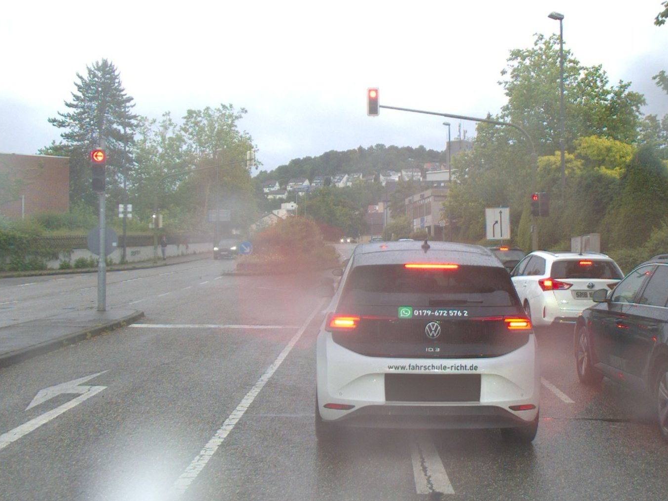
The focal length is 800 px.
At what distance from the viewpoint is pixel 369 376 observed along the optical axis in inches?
225

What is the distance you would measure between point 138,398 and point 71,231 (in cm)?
4751

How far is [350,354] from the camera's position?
577 cm

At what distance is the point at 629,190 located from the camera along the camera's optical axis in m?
25.7

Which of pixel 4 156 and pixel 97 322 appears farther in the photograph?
pixel 4 156

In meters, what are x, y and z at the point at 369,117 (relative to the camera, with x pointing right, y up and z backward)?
(1.31, 4.66, -29.12)

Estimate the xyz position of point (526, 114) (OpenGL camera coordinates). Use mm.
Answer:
(14492, 9767, -59058)

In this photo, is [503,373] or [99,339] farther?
[99,339]

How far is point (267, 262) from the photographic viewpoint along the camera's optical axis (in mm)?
36545

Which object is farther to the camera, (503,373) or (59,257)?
(59,257)

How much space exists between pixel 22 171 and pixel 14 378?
74.9 m

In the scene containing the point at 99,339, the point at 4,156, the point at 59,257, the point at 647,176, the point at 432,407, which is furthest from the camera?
the point at 4,156

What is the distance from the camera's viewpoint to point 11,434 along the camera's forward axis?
6640mm

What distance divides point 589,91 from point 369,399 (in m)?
53.2

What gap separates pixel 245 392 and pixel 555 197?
86.4 feet

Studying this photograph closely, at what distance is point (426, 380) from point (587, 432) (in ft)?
4.13

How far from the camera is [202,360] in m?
10.8

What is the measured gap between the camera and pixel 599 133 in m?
55.8

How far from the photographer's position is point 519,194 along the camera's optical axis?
43251mm

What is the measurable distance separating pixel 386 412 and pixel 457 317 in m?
0.83

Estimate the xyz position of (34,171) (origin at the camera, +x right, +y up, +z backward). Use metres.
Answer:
(-28.88, 7.26, -79.45)

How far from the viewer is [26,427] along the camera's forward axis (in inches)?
272

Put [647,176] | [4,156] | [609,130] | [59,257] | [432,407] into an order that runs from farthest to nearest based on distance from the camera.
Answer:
[4,156] → [609,130] → [59,257] → [647,176] → [432,407]
